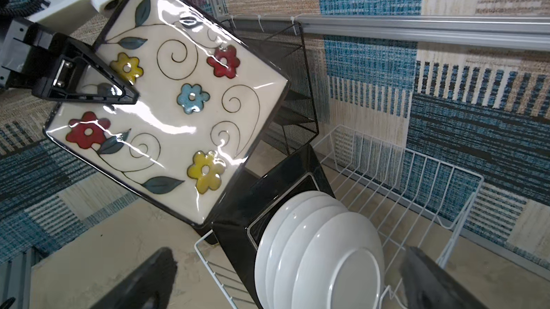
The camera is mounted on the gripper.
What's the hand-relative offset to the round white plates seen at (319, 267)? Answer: 43 mm to the right; 201 mm down; 136 mm forward
